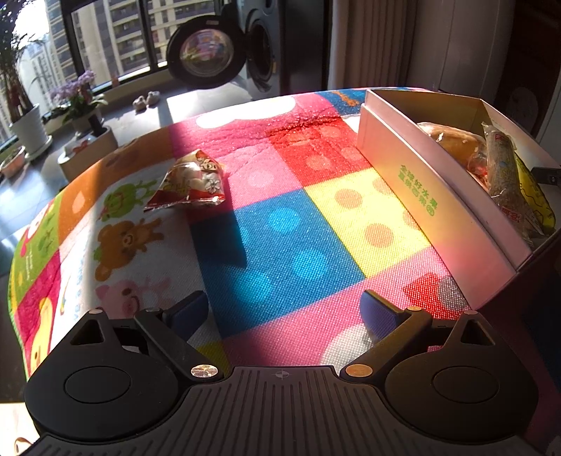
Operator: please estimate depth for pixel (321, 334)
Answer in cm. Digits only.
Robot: 14.7
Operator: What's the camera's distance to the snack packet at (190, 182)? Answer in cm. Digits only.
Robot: 20.0
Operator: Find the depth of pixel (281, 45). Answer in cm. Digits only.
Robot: 96.6
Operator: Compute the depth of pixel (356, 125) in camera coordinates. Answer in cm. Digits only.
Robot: 29.4
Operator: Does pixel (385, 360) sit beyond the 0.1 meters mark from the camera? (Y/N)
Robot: N.
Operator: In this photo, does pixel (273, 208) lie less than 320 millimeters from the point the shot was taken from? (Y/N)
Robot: Y.
